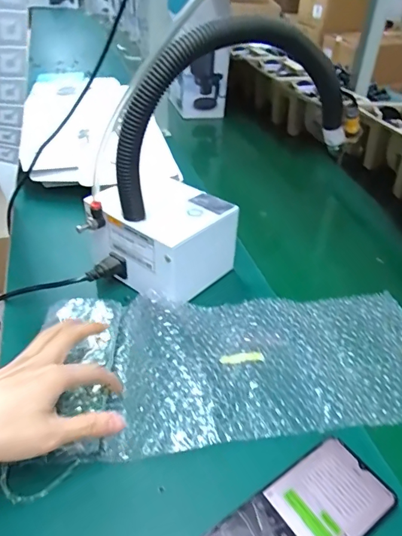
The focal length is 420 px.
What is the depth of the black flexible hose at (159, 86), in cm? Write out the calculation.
Endpoints: (115, 167), (334, 69)
Physical span ~ 28.3 cm
Apparent span = sqrt((334 - 115)**2 + (167 - 69)**2) = 240 px
Depth = focal length * physical span / apparent span = 420 * 28.3 / 240 = 49.5 cm
